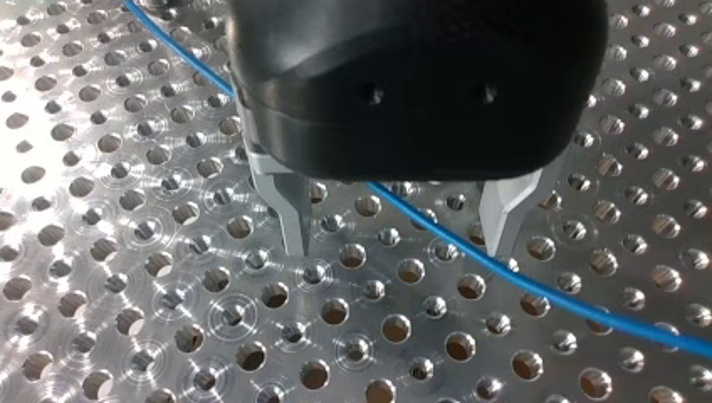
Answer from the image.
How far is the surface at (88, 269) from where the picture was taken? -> 169 mm
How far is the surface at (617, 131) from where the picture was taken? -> 197 mm
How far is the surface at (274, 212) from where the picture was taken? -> 179 mm
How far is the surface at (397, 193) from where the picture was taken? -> 183 mm
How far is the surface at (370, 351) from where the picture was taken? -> 156 mm
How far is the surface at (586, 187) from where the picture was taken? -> 185 mm
